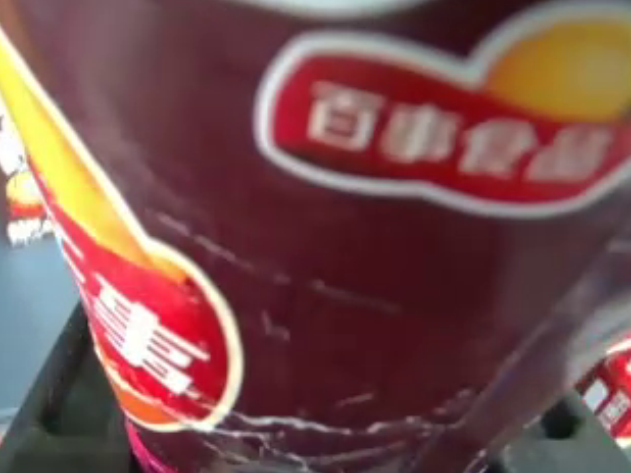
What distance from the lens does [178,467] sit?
0.229 ft

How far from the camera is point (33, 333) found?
11.98 inches

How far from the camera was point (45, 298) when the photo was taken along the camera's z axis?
0.318 m

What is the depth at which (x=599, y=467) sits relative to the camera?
8.1cm

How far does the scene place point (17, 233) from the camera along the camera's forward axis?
331mm
